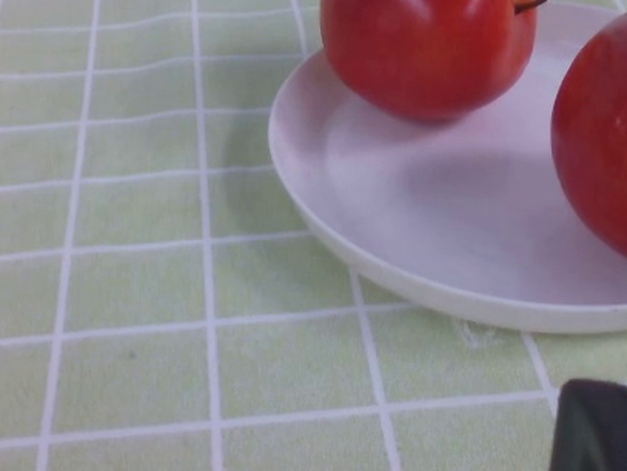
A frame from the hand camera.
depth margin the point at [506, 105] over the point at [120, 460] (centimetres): 12
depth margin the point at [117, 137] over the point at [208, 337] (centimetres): 8
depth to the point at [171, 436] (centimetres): 26
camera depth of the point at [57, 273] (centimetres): 31
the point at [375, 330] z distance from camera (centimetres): 28
